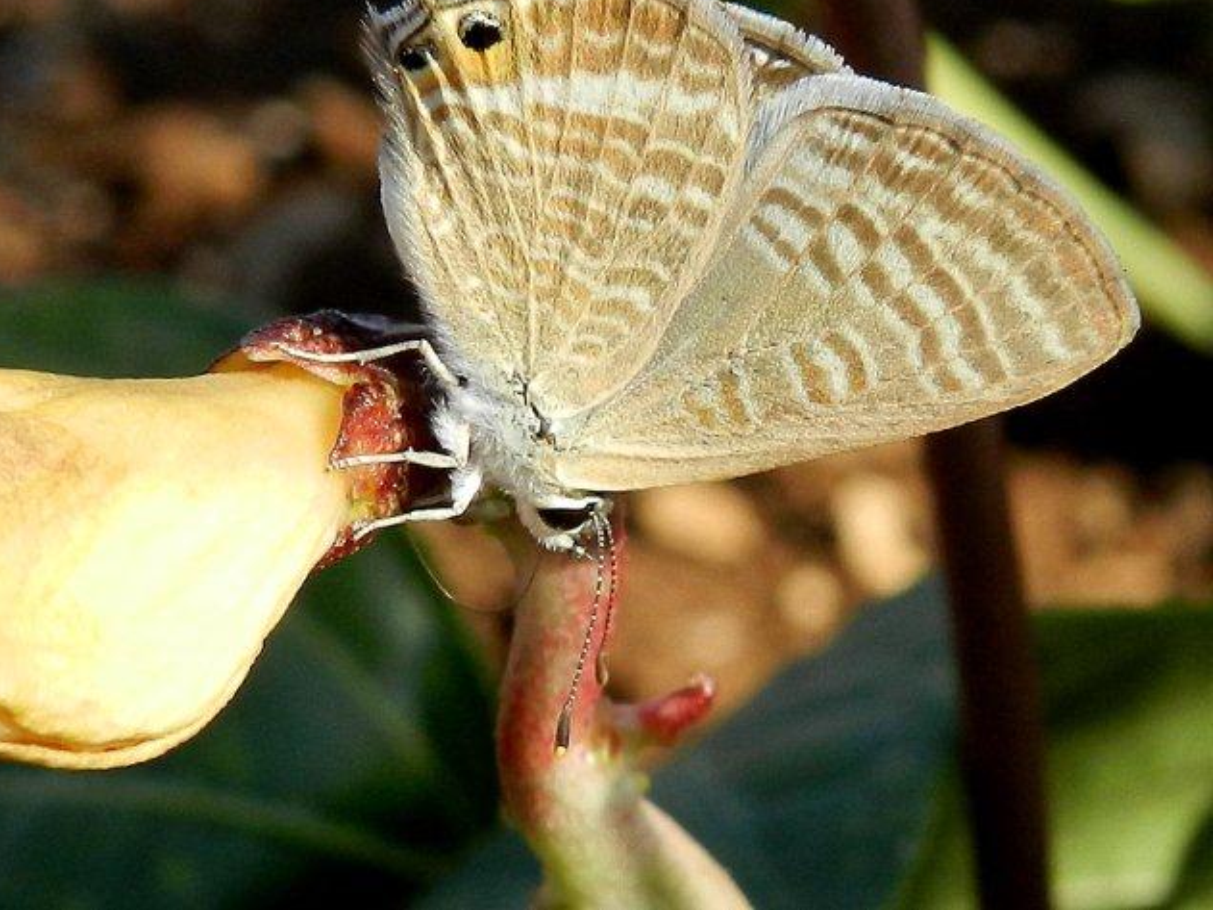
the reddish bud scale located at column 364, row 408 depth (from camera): 8.4 cm
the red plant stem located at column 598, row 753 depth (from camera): 8.7 cm
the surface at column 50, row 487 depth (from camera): 7.6 cm
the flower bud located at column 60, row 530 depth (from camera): 7.6 cm
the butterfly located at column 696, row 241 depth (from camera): 8.3 cm
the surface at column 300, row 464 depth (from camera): 8.2 cm
